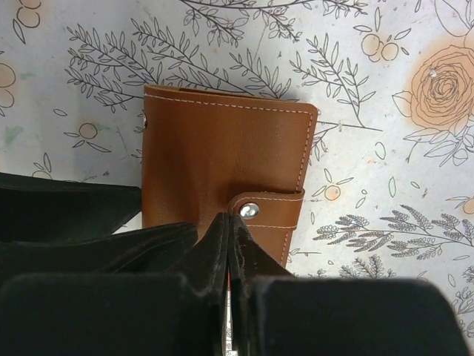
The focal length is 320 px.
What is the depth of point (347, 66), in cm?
15.2
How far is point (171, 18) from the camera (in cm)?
13.8
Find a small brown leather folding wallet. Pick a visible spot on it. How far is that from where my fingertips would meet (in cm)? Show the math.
Where the fingertips would meet: at (229, 221), depth: about 14.9 cm
Small brown leather folding wallet: at (227, 141), depth: about 14.3 cm
Ahead = object depth - fingertip depth = 14.3 - 14.9 = -0.6 cm
Right of the fingertips: about -0.1 cm
Down from the fingertips: about -3.6 cm
Distance = sqrt(ahead^2 + right^2 + down^2) = sqrt((-0.6)^2 + (-0.1)^2 + (-3.6)^2) = 3.7 cm
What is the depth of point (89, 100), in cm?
14.9
